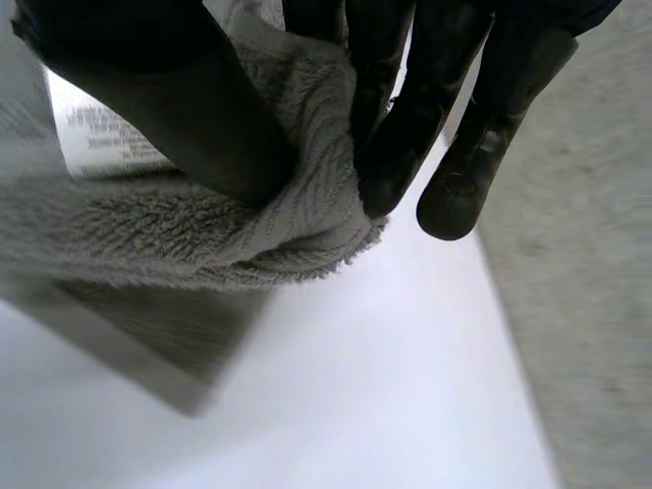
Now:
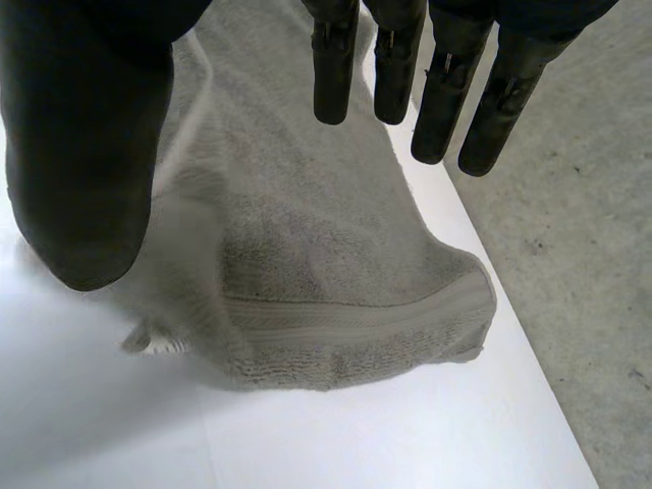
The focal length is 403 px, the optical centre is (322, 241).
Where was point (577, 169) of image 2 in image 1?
[586, 170]
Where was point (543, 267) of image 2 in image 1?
[536, 269]
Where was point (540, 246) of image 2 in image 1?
[536, 247]
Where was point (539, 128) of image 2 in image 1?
[552, 120]
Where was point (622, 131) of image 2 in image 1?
[642, 133]
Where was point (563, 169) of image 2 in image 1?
[572, 168]
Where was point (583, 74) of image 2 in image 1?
[609, 64]
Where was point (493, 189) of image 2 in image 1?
[496, 182]
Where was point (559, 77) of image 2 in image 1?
[583, 65]
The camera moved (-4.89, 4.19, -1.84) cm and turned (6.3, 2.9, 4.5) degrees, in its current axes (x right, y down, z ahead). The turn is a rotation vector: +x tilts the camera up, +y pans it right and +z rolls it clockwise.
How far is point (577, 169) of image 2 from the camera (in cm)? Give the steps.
Same point in image 1: (586, 170)
Lens distortion: small
With the camera's turn undone = (586, 170) rotated by (-6.3, -2.9, -4.5) degrees = (550, 198)
Shift in y = 198 − 169 = 29 px
Pixels from centre = 198 − 241 = -43 px
Depth = (focal length × move down − pixels from centre × move ahead) / shift = (403 × 4.19 − (-43) × (-1.84)) / 29 = (1688.57 − 79.12) / 29 = 1609.45 / 29 = 55.5 cm
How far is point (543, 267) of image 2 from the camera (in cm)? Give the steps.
Same point in image 1: (536, 269)
Lens distortion: small
With the camera's turn undone = (536, 269) rotated by (-6.3, -2.9, -4.5) degrees = (516, 297)
Shift in y = 297 − 267 = 30 px
Pixels from centre = 297 − 241 = 56 px
Depth = (focal length × move down − pixels from centre × move ahead) / shift = (403 × 4.19 − 56 × (-1.84)) / 30 = (1688.57 − (-103.04)) / 30 = 1791.61 / 30 = 59.7 cm
